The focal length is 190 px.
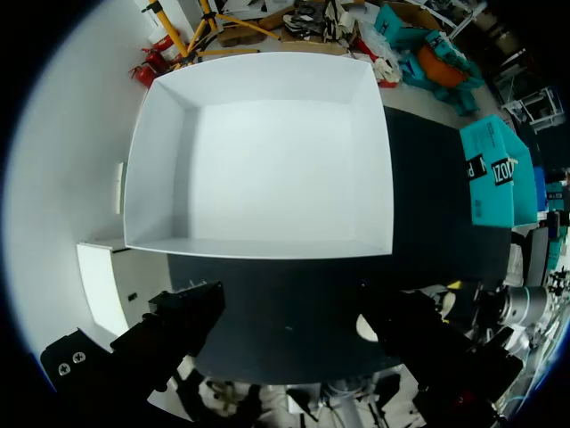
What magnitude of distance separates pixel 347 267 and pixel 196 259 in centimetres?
30.2

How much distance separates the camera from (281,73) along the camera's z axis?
0.255 m

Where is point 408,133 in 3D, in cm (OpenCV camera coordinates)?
(27.7, -20.0, 34.4)

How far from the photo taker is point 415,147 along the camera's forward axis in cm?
34.4

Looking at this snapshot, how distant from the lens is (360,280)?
0.347m

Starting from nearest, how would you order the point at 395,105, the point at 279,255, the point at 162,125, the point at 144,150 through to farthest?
1. the point at 279,255
2. the point at 144,150
3. the point at 162,125
4. the point at 395,105

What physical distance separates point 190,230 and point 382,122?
15.19 inches

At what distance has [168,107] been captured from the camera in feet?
0.901

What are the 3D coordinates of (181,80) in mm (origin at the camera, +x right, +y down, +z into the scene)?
(-201, -255, 233)

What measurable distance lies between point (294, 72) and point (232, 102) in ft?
0.506

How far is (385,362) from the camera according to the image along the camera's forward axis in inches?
13.80

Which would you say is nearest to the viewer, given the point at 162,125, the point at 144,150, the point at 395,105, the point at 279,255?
the point at 279,255

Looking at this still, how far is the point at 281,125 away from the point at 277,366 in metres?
0.539

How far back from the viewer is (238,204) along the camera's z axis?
1.125 ft

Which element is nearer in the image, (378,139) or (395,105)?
(378,139)

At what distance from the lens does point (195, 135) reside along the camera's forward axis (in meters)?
0.339

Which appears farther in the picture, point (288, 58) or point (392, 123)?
point (392, 123)

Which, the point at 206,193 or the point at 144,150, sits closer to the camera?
the point at 144,150

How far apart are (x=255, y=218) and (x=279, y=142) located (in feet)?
0.503

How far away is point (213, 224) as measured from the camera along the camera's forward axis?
343mm

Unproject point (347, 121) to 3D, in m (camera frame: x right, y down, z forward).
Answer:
(0.120, -0.201, 0.341)

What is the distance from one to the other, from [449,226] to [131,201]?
667mm

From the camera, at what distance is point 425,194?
34.6 cm
